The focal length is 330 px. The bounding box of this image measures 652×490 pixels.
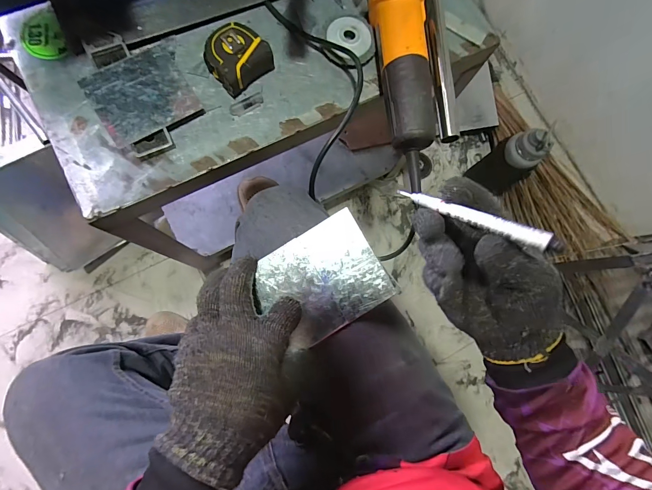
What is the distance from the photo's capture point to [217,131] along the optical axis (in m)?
0.413

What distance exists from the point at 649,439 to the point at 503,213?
29.55 inches

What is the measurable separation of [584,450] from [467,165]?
914mm

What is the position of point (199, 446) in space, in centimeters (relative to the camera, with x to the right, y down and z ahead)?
(-8.8, 14.0, 23.1)

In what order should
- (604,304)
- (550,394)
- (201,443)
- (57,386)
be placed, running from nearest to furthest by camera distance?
(201,443) < (550,394) < (57,386) < (604,304)

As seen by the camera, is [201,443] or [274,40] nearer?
[201,443]

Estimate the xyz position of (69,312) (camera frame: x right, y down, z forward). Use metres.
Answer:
(-0.656, 0.171, 0.848)

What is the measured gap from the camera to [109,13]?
41.5cm

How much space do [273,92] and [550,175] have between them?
86.0 cm

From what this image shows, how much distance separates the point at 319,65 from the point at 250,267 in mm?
299

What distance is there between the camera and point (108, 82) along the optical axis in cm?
38.7

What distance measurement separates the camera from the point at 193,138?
407 mm

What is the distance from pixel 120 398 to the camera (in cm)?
39.6

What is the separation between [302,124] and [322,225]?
0.169 m

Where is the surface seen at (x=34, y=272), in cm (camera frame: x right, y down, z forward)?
(-74.6, 7.1, 84.8)

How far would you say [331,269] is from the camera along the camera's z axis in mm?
331

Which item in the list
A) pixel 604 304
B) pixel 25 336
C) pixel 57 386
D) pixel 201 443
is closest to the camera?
pixel 201 443

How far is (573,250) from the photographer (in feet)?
2.925

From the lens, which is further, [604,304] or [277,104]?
[604,304]

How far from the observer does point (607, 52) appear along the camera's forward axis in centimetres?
92.3

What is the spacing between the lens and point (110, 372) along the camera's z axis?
421 millimetres

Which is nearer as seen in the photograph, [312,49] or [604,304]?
[312,49]

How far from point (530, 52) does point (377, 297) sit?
1175 mm
